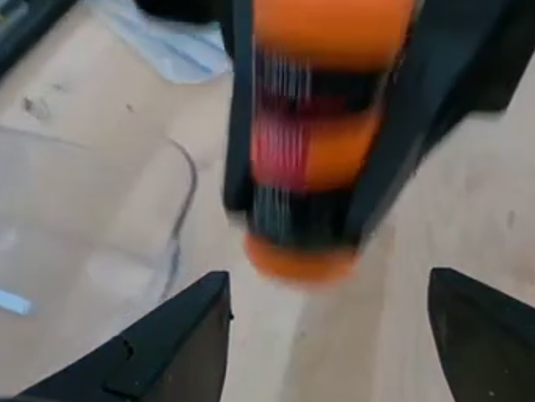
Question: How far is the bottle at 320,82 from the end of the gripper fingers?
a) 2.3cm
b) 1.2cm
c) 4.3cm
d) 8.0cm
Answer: c)

